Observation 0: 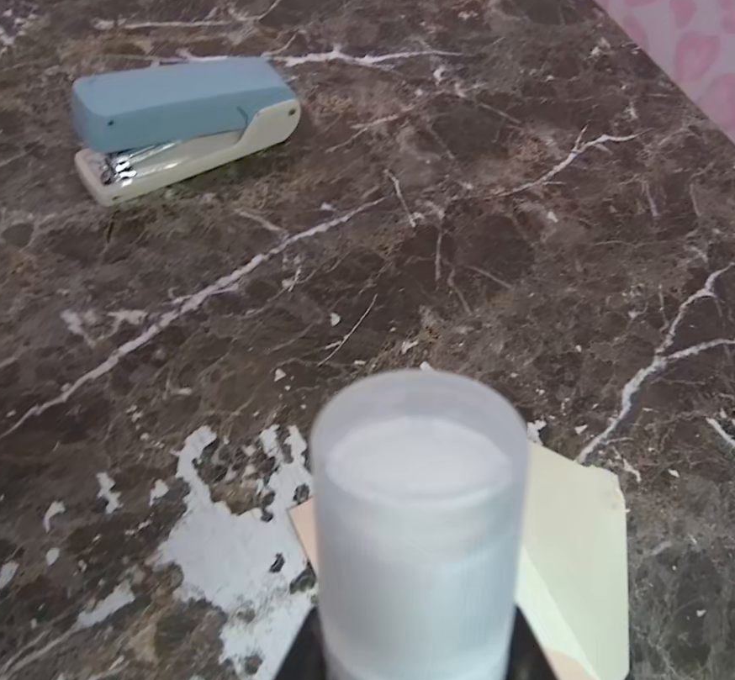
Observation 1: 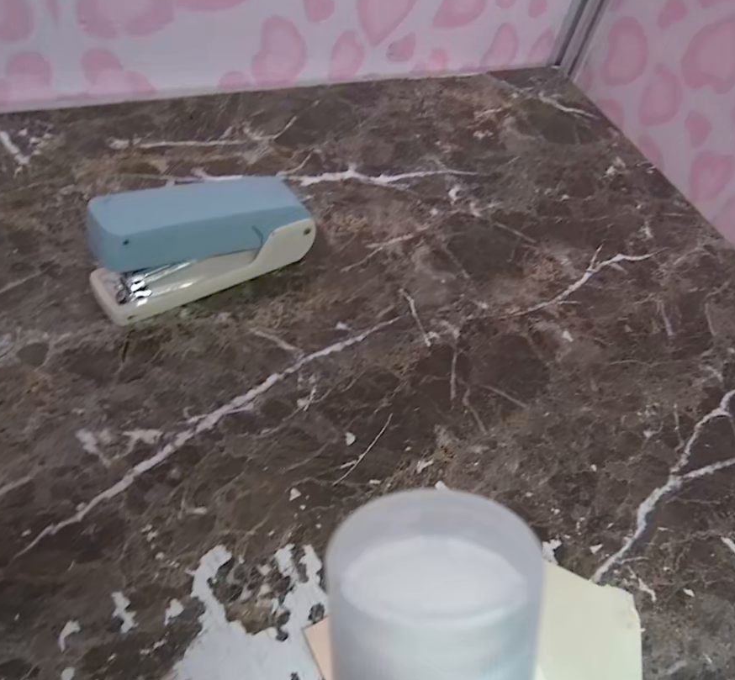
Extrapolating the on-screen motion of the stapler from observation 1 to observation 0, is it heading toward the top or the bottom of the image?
the top
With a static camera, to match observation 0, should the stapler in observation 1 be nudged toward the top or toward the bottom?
toward the top
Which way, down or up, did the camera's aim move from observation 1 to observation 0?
down
